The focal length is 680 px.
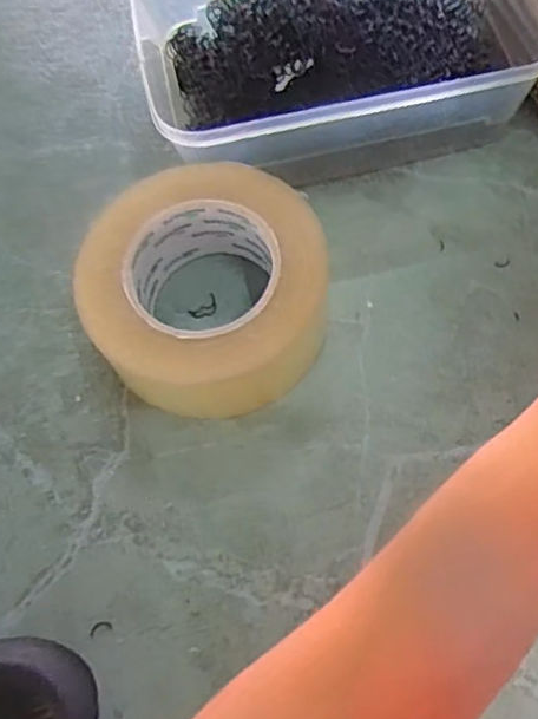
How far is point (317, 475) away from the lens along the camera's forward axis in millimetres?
353

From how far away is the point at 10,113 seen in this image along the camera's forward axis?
1.589 feet

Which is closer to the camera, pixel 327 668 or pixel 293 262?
pixel 327 668

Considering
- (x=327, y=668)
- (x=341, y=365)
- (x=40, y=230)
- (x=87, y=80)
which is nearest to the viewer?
(x=327, y=668)

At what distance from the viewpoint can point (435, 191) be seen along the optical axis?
419mm

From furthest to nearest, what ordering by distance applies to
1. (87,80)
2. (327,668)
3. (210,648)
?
1. (87,80)
2. (210,648)
3. (327,668)

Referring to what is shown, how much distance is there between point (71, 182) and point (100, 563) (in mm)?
246

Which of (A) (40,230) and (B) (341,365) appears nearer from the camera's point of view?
(B) (341,365)

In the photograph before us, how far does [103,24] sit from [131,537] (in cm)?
37.8

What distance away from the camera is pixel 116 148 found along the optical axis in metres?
0.463

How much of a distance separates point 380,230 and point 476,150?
0.294ft

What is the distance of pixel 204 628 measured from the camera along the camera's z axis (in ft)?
1.082

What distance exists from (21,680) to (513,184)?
0.380 m

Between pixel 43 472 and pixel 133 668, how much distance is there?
0.370ft

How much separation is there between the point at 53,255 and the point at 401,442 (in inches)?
9.58

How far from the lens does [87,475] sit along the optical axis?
0.368 m

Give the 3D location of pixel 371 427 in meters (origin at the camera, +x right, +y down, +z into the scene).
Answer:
(0.055, 0.037, 0.361)

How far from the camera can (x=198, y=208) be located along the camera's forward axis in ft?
1.236

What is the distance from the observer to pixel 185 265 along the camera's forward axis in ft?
1.368

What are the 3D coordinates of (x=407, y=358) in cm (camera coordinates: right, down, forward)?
(7.8, -0.1, 37.7)

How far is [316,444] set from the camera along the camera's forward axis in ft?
1.179

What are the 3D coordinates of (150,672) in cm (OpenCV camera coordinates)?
(-5.6, 14.7, 32.5)

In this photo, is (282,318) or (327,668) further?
(282,318)
